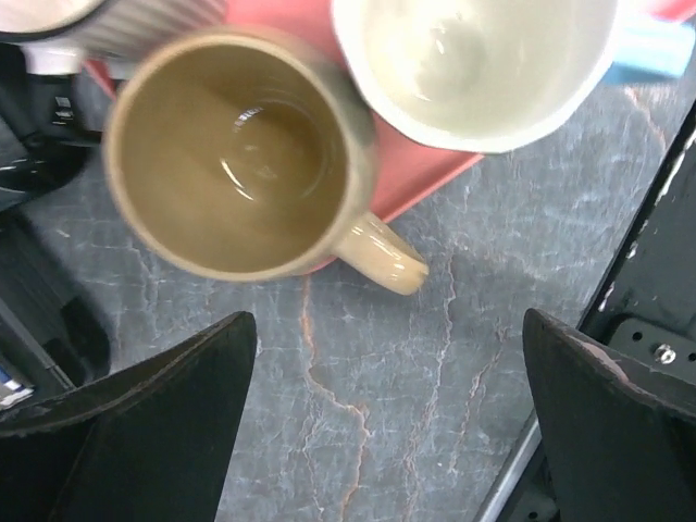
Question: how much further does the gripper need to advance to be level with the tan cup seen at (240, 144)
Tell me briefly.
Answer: About 0.115 meters along the axis.

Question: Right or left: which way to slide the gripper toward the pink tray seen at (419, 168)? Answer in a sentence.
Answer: I'm going with right.

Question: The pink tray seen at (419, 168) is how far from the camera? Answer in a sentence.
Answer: It's about 0.252 meters away.

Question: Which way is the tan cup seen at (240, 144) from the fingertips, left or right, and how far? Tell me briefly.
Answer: Just about 0.074 meters to the left.

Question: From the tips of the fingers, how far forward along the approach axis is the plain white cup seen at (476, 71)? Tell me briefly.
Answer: Approximately 0.145 meters.

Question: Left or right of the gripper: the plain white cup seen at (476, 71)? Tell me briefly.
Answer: right

